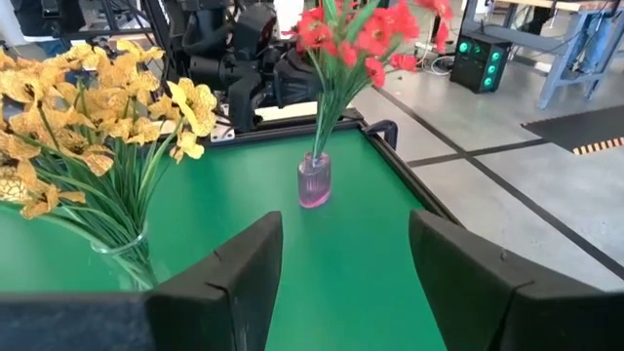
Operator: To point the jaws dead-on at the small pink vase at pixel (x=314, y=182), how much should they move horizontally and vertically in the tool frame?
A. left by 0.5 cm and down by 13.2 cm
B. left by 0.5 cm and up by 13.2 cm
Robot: A
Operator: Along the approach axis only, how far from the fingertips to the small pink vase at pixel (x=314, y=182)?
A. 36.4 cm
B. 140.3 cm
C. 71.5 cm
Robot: A
